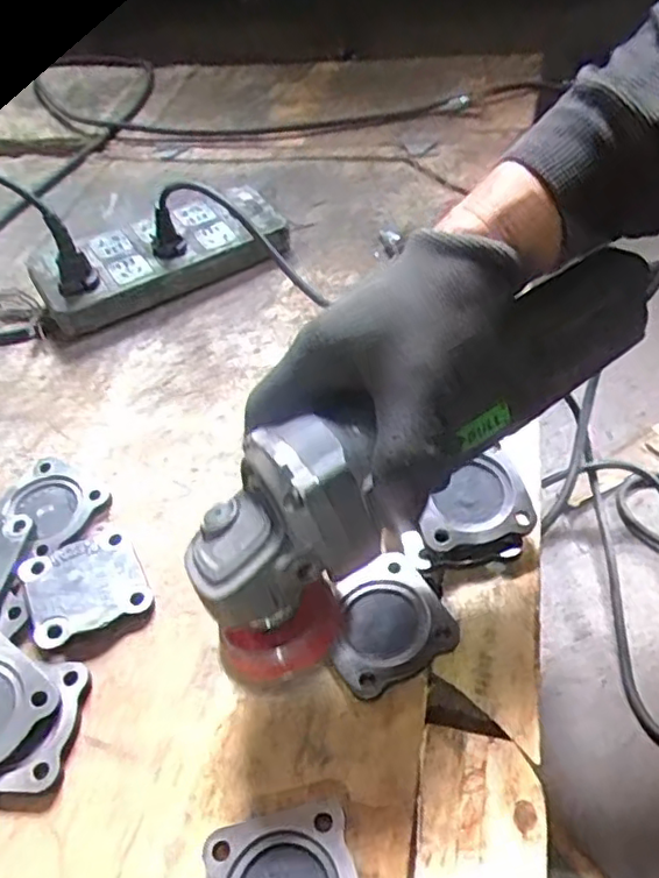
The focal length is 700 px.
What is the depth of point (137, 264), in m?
0.612
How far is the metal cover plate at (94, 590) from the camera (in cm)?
43.3
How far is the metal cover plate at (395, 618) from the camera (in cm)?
39.9
